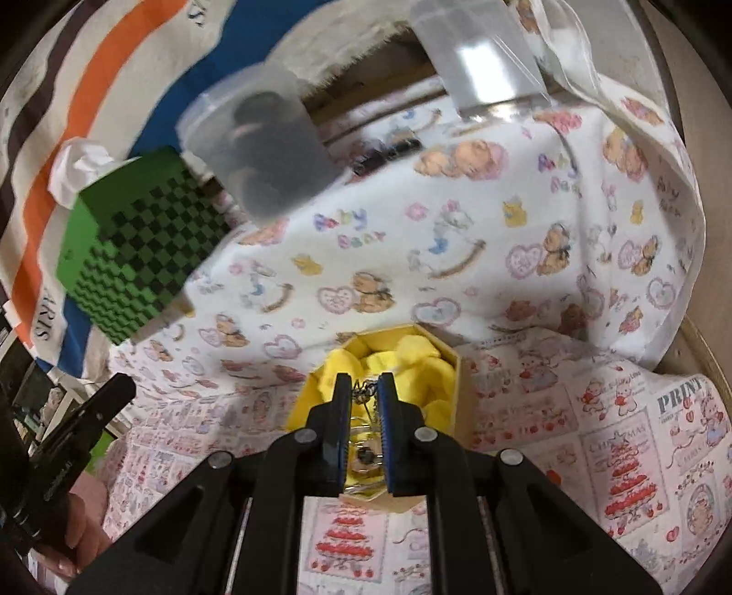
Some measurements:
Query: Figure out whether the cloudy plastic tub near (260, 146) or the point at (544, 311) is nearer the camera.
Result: The cloudy plastic tub near (260, 146)
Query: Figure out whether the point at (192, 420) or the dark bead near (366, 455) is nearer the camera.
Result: The dark bead near (366, 455)
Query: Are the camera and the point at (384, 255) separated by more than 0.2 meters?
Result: No
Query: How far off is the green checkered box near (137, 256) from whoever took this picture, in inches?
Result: 6.6 inches
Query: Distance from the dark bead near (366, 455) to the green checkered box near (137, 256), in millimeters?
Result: 227 millimeters
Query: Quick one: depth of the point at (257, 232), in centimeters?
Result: 18.1 centimeters
